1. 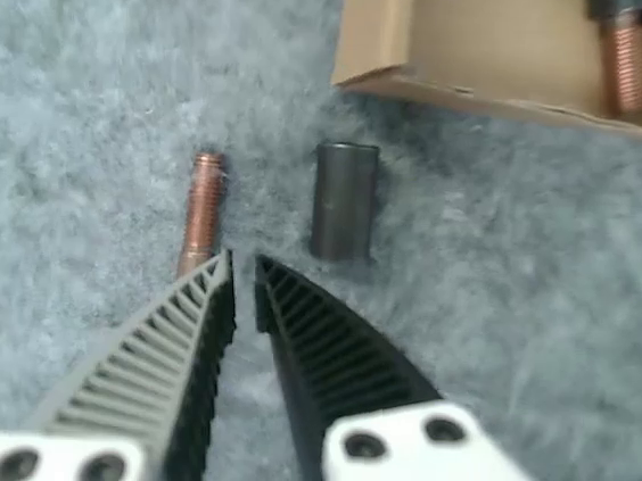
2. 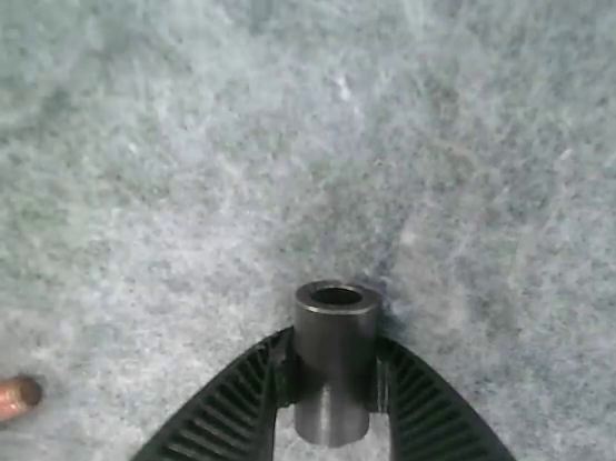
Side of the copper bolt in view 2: left.
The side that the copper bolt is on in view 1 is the left.
